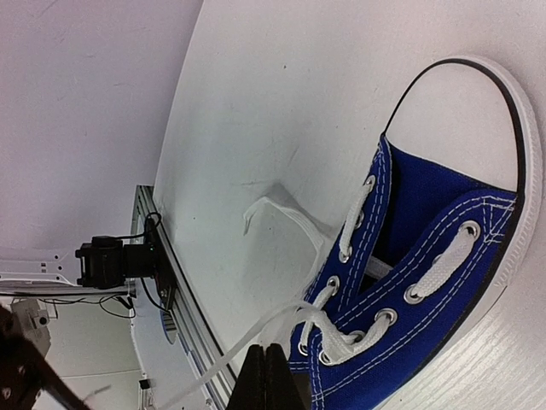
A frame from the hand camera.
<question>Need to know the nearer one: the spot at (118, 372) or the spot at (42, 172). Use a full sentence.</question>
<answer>Of the spot at (118, 372) and the spot at (42, 172), nearest the camera position is the spot at (42, 172).</answer>
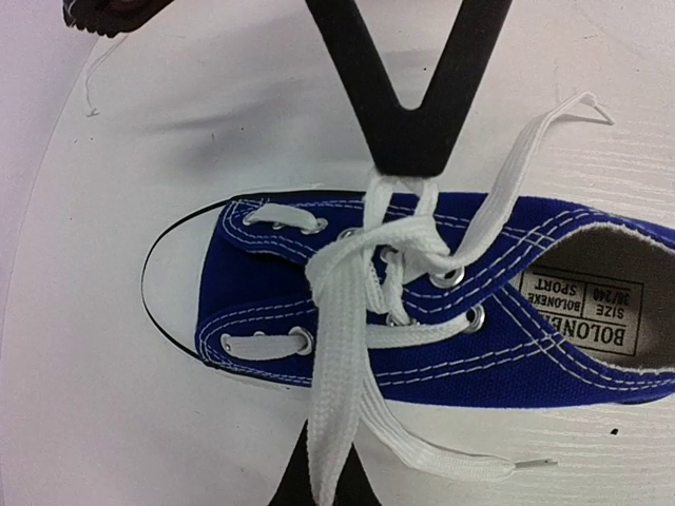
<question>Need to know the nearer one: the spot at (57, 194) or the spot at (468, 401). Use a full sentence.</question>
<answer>Of the spot at (57, 194) and the spot at (468, 401), nearest the camera position is the spot at (468, 401).</answer>
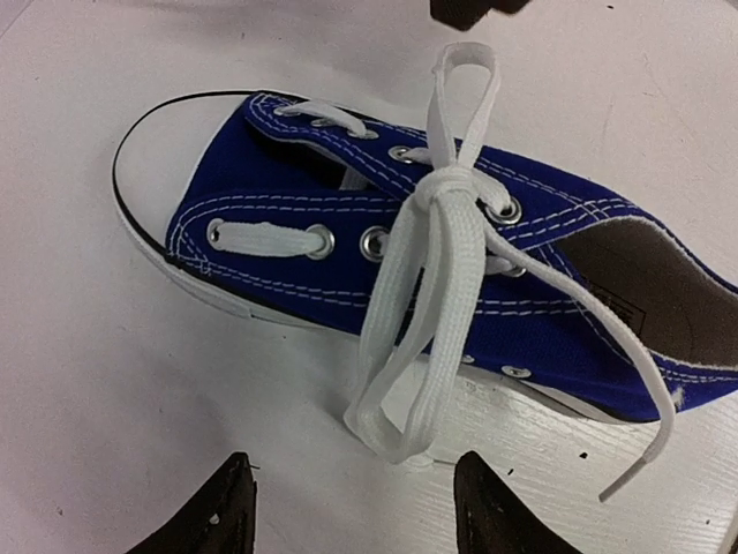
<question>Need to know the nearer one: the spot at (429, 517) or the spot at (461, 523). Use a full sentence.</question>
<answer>Of the spot at (429, 517) and the spot at (461, 523), nearest the camera position is the spot at (461, 523).</answer>
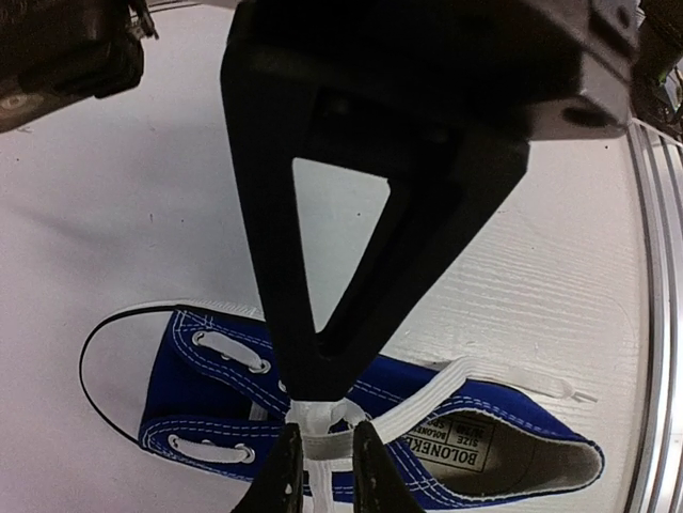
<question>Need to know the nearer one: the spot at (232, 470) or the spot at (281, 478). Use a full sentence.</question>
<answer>Of the spot at (232, 470) and the spot at (281, 478), nearest the camera position is the spot at (281, 478).</answer>
